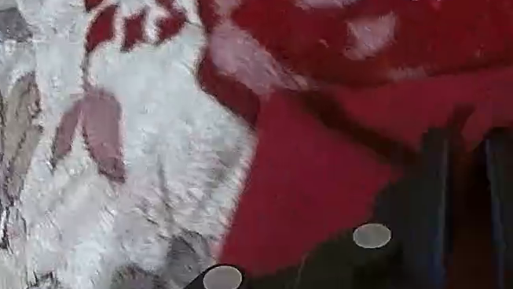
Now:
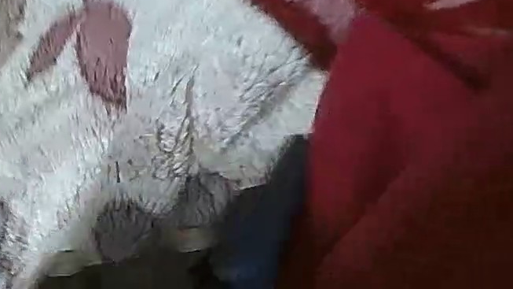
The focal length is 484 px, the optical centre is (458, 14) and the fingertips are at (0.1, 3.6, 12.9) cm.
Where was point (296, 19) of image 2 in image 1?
[230, 92]
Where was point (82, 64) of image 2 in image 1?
[89, 148]
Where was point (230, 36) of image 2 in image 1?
[184, 115]
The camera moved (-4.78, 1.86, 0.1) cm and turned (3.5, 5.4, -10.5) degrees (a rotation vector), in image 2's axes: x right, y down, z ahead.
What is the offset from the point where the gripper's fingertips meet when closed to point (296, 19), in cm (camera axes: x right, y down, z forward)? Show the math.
Same point in image 1: (230, 92)
Lens distortion: too large to triangulate
Depth by eye ≈ 14.4 cm
Right of the camera ≈ -5.0 cm
Down from the camera ≈ 0.2 cm
From the fingertips = (right, down, depth) - fingertips = (-5.0, 0.2, 14.4) - (0.1, 3.6, 12.9) = (-5.1, -3.4, 1.5) cm
Would closing now pinch that exact spot? no
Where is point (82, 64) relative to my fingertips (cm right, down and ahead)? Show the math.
Same point in image 1: (89, 148)
Lens distortion: too large to triangulate
Depth by eye ≈ 15.3 cm
Right of the camera ≈ -15.4 cm
Down from the camera ≈ 2.1 cm
From the fingertips = (right, down, depth) - fingertips = (-15.4, 2.1, 15.3) - (0.1, 3.6, 12.9) = (-15.5, -1.5, 2.4) cm
Would closing now pinch that exact spot? no
